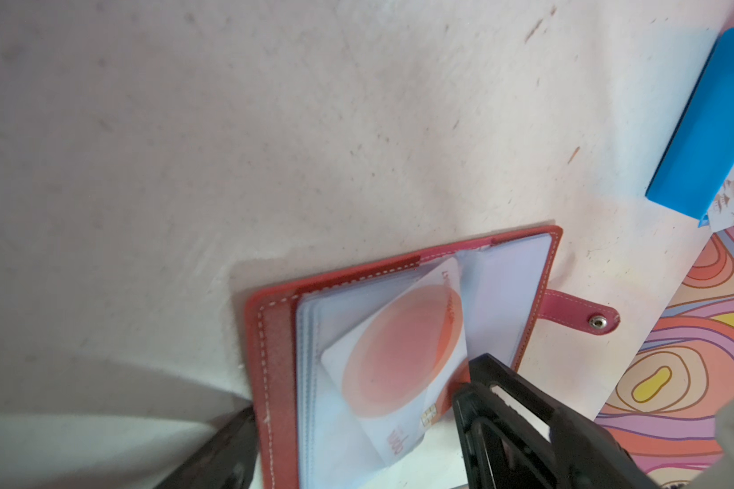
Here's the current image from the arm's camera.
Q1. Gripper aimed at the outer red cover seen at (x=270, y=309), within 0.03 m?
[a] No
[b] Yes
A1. a

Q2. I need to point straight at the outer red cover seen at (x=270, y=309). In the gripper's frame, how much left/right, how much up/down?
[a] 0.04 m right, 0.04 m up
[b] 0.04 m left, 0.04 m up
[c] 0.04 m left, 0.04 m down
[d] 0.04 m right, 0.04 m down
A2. b

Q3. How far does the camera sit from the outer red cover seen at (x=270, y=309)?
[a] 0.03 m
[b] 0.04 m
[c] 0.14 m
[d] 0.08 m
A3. d

